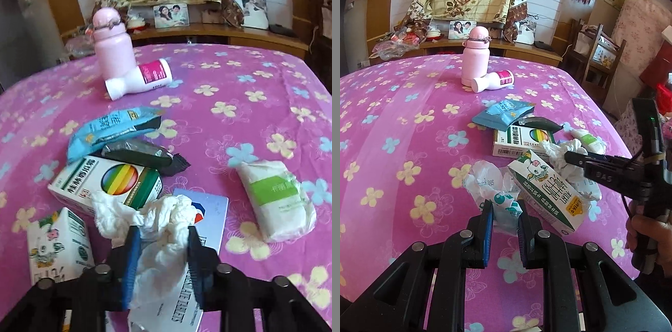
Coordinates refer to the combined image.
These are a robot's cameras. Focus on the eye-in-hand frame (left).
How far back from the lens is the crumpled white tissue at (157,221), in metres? ~0.11 metres.
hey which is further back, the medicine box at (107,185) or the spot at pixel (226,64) The spot at pixel (226,64).
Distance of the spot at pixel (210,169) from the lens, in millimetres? ~189 millimetres.
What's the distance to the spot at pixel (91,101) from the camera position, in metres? ~0.34 metres.
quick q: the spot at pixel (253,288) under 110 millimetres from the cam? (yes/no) Yes.
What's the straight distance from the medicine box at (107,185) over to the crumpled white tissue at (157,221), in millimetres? ~63 millimetres.
